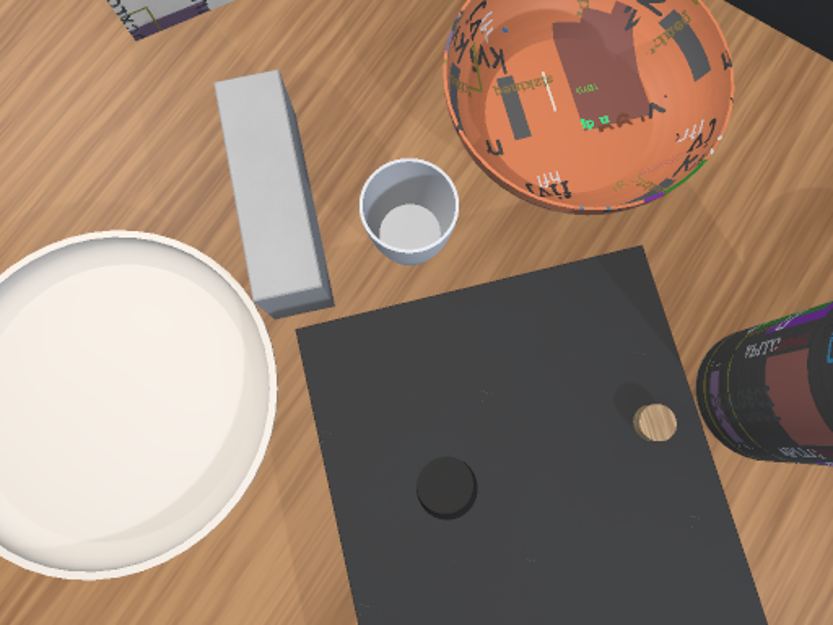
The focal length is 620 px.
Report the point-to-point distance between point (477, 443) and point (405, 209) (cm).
13

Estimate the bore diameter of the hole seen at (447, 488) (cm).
3

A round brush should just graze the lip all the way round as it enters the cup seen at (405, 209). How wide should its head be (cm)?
4

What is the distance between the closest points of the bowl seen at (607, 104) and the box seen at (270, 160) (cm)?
8

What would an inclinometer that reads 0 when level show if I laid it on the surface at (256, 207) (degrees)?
0

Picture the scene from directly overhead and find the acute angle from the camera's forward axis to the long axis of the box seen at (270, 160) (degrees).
12

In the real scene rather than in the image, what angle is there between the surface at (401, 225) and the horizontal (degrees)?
0

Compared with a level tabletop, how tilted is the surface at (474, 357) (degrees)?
0

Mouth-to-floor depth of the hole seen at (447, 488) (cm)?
2

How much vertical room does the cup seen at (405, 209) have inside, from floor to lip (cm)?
4

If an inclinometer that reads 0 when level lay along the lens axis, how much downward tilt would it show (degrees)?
79

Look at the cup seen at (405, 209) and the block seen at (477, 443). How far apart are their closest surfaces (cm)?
2

